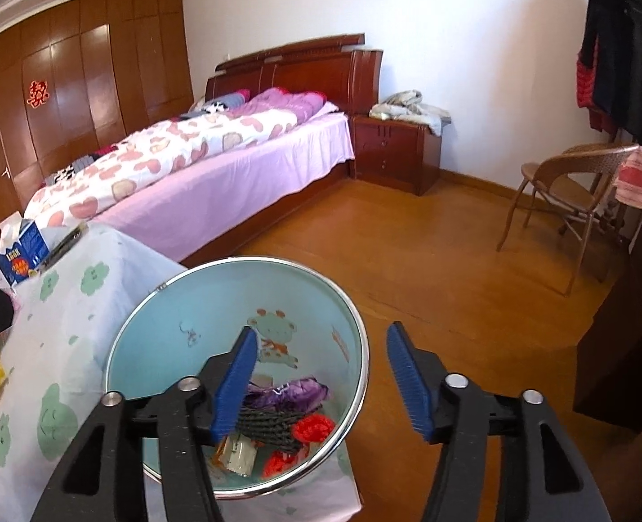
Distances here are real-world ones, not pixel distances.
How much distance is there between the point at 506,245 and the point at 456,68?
1201mm

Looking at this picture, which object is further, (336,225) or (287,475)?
(336,225)

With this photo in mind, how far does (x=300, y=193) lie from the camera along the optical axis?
1585mm

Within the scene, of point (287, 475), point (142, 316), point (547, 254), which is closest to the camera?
point (287, 475)

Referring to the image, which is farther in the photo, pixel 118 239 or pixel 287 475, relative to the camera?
pixel 118 239

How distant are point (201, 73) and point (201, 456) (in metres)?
3.992

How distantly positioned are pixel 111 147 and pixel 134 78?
185.0 centimetres

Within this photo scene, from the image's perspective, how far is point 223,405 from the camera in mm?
67

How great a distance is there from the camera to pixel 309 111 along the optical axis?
1540 millimetres

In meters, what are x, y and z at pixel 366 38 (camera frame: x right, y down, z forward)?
(0.343, -1.651, 1.555)

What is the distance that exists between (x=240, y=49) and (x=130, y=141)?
1.682 metres

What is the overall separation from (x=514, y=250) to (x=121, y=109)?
4.024m

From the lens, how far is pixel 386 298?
1.046 metres

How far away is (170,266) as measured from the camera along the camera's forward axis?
39.0cm

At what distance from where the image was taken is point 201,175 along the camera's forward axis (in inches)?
41.34

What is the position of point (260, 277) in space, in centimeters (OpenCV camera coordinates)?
(-6.3, 1.8, 28.6)

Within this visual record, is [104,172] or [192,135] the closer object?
[104,172]

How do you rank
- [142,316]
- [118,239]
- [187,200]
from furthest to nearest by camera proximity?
[187,200], [118,239], [142,316]

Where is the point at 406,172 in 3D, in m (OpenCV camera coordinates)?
(0.546, -0.564, 1.649)

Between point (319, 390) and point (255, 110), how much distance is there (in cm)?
173.4

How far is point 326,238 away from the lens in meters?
1.379

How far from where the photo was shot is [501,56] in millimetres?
1104

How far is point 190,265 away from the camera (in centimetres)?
113.8
